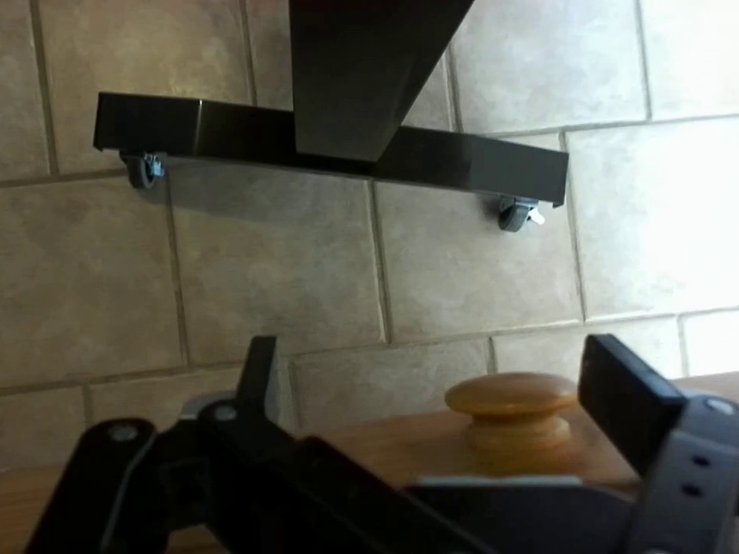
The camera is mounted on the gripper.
- Distance from the black metal bar at (x=246, y=132) to the tan floor tiles at (x=78, y=285)?
- 36.7cm
- Is the black metal bar at (x=246, y=132) nearer the camera than the spot at pixel (x=603, y=59), or is it the reverse?
- the black metal bar at (x=246, y=132)
- The spot at pixel (x=164, y=123) or the spot at pixel (x=616, y=85): which one is nearer the camera?
- the spot at pixel (x=164, y=123)
- Along the viewing direction, how far away is the tan floor tiles at (x=78, y=285)?
- 82.8cm
- I want to know how far the spot at pixel (x=486, y=109) is from the camera.
- 87.0cm
